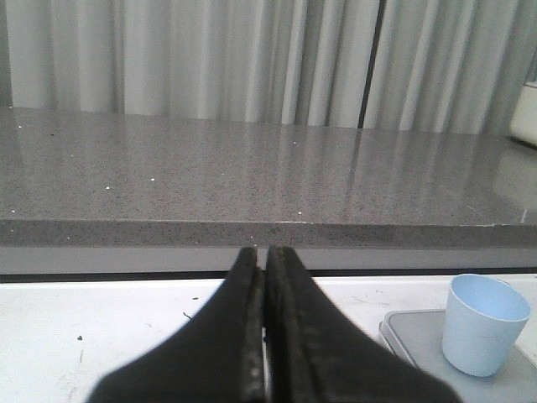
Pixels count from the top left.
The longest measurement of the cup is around 10.1 centimeters.
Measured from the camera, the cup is 39.9 centimeters away.
